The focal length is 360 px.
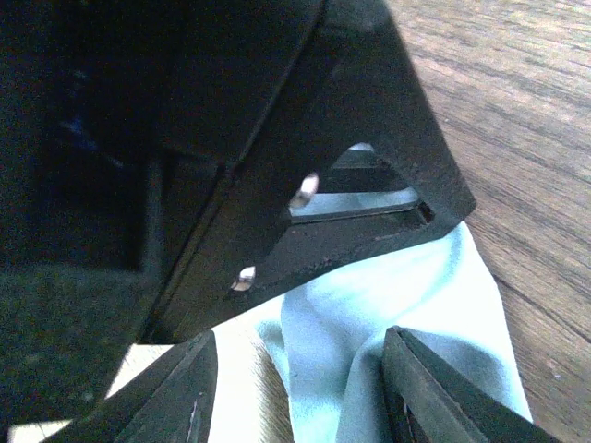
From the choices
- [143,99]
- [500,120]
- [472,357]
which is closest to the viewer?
[143,99]

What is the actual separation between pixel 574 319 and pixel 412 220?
0.158ft

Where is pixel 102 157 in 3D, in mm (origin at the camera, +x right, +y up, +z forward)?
(-16, 5, 30)

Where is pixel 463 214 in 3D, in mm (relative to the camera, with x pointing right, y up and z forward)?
(45, 2, 95)

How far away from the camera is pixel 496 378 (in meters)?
0.087

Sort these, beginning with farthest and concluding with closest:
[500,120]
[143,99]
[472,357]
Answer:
[500,120]
[472,357]
[143,99]

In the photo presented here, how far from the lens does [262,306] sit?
11.5cm

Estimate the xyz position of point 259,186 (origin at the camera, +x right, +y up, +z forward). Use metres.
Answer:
(-0.004, 0.004, 0.045)

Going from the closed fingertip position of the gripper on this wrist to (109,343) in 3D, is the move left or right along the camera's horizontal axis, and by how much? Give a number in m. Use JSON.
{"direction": "left", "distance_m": 0.017}

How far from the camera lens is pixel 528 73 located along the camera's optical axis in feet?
0.378

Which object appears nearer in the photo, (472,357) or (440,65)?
(472,357)

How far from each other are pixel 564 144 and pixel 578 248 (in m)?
0.032

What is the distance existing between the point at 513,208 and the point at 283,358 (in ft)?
0.262

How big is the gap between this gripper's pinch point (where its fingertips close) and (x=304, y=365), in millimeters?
9

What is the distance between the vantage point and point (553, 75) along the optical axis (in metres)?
0.112

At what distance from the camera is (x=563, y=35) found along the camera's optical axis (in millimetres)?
116

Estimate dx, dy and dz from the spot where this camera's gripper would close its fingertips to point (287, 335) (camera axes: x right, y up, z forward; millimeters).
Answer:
(-3, 1, 11)

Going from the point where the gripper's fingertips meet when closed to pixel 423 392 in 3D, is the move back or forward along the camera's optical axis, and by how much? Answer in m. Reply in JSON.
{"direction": "back", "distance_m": 0.030}

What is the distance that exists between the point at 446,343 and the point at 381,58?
8.0 cm

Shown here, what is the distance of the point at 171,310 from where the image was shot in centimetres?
5.9

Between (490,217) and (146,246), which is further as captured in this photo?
(490,217)

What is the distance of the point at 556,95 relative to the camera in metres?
0.110

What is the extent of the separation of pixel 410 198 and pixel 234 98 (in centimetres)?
9.2

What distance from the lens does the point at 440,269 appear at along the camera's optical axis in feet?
0.332

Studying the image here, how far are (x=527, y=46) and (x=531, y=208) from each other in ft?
0.190

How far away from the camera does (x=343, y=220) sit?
0.084 meters

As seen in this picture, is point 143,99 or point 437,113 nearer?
point 143,99
